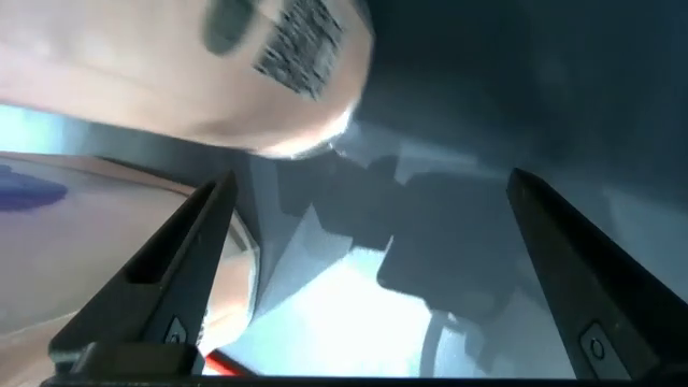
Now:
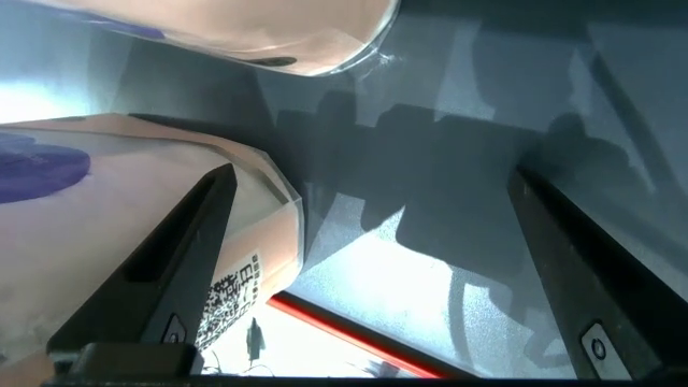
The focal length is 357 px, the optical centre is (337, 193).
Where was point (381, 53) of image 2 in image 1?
[345, 131]
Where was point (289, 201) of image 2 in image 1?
[248, 249]
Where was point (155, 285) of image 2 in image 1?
on the gripper
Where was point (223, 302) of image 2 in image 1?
hidden
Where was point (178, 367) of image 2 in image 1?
on the gripper
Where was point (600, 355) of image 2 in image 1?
on the gripper
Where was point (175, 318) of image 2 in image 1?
on the gripper
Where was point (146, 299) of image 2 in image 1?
on the gripper
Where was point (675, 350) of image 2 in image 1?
on the gripper
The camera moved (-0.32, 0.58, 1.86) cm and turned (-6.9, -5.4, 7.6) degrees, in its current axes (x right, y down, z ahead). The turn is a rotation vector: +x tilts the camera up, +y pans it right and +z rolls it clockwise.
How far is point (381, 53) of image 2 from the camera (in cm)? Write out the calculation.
In image 1: (345, 131)
Lens distortion: small
With the camera's turn undone = (345, 131) rotated by (6.9, 5.4, -7.6) degrees = (368, 82)
Disparity in y = 82 - 53 = 29 px
Pixels from centre = 82 - 193 = -111 px
Depth = (focal length × move down - pixels from centre × move ahead) / disparity = (357 × 0.58 - (-111) × 1.86) / 29 = (207.06 - (-206.46)) / 29 = 413.52 / 29 = 14.3 cm
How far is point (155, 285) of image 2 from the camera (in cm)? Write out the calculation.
In image 1: it moves with the camera, so can't triangulate
Estimated depth ≈ 7.7 cm
